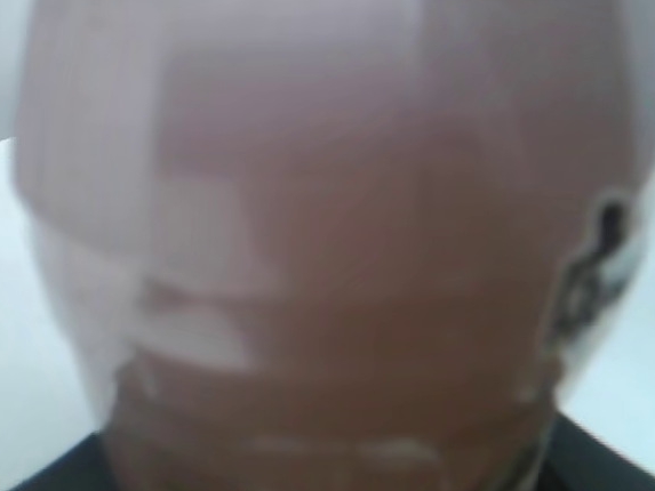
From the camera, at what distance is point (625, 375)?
8.41 inches

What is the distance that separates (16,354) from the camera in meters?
0.224

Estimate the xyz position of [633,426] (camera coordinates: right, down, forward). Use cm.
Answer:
(10.4, 6.1, 19.7)

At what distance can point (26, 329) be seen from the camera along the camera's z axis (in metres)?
0.235

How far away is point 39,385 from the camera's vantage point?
0.698 feet

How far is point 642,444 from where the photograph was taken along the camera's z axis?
192mm

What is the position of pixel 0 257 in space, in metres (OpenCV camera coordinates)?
(-0.157, 0.006, 0.271)

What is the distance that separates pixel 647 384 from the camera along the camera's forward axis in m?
0.211

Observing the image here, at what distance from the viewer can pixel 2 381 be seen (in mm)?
214

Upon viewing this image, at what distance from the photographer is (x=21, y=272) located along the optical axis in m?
0.263

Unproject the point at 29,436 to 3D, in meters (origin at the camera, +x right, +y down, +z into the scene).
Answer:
(-0.102, 0.065, 0.195)

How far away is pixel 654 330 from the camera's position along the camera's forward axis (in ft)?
0.758
